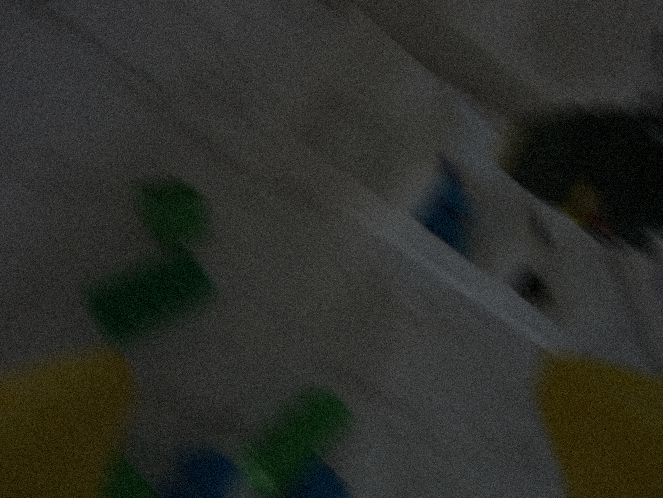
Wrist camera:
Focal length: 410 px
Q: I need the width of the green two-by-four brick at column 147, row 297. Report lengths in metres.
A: 0.032 m
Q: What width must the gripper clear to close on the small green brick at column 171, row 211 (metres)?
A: 0.039 m
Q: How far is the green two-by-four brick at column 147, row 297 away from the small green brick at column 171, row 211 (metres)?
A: 0.055 m
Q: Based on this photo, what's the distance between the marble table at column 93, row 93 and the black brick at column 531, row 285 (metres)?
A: 0.444 m
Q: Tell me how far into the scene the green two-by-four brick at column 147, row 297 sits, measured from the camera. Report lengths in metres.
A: 0.226 m
